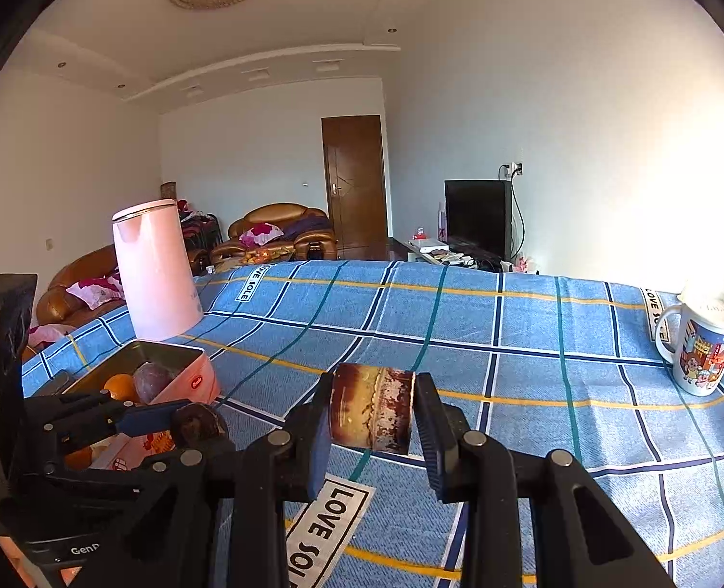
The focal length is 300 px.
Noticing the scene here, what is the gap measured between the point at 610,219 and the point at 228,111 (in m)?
4.644

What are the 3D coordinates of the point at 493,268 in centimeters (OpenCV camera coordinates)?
(70.7, -14.1, 148.7)

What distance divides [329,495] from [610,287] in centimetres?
39.2

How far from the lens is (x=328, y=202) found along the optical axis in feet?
13.932

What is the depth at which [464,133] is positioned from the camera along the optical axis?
1.893 m

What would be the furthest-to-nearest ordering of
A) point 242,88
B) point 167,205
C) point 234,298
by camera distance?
1. point 242,88
2. point 234,298
3. point 167,205

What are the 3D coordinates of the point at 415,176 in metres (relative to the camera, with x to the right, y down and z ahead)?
(0.598, -1.353, 3.169)

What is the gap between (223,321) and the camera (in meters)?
0.433

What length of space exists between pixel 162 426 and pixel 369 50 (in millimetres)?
4079

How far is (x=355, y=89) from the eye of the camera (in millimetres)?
3711

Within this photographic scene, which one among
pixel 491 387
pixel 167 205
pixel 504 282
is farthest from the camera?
pixel 167 205

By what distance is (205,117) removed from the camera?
3407mm

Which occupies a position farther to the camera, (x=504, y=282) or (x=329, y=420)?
(x=504, y=282)

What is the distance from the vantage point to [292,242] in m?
3.293

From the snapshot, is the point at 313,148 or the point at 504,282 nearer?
the point at 504,282

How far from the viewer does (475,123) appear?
170.2 centimetres

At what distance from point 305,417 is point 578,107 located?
4.852 ft

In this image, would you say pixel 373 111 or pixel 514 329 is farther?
pixel 373 111

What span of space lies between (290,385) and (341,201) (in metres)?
4.293

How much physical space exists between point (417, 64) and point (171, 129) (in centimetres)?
362.4

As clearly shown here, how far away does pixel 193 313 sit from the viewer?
436 mm

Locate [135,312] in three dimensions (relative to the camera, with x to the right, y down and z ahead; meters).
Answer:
(-0.372, 0.026, 0.379)

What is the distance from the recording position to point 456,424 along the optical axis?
0.083 m
